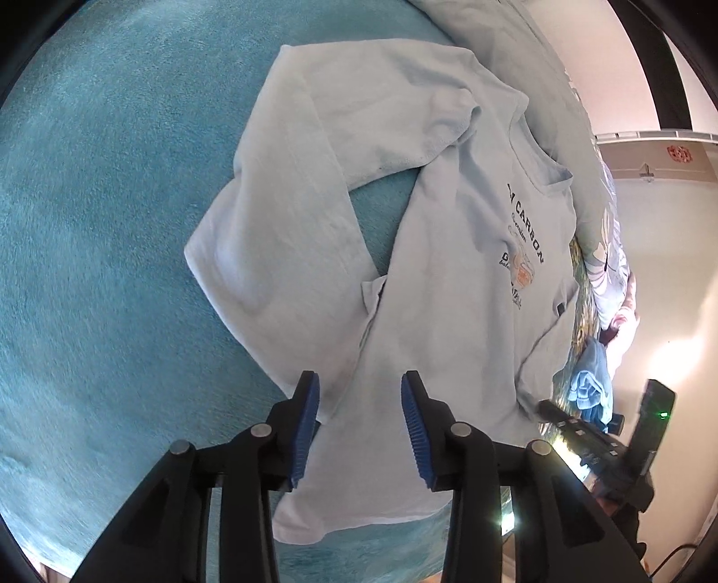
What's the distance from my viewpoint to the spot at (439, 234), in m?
Roughly 0.167 metres from the viewpoint.

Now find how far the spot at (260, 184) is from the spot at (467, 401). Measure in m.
Straight line: 0.203 metres.

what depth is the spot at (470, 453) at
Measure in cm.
About 6.5 centimetres.

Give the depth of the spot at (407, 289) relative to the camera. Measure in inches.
Around 6.1 inches.

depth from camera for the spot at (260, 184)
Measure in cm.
The camera is 10.8 centimetres from the spot at (260, 184).

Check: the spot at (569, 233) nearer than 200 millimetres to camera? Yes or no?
no

